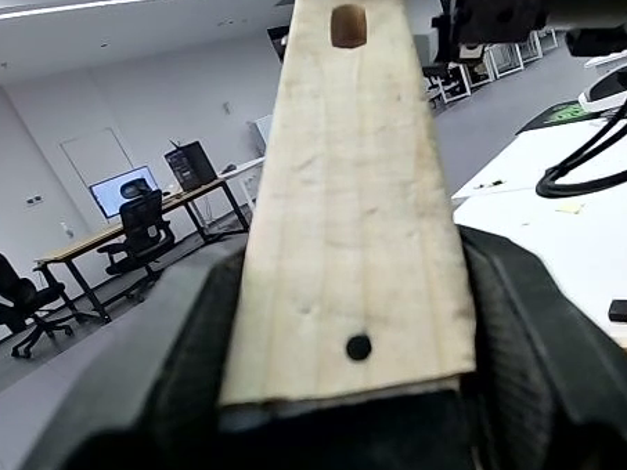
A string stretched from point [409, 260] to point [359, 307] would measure 1.3 cm.
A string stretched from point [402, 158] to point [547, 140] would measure 99.5 cm.
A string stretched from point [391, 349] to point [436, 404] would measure 1.0 cm.
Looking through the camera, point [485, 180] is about 86.4 cm away.
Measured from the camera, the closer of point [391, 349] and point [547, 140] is point [391, 349].
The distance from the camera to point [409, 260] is 7.5 cm.
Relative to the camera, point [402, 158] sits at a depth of 8.8 cm.
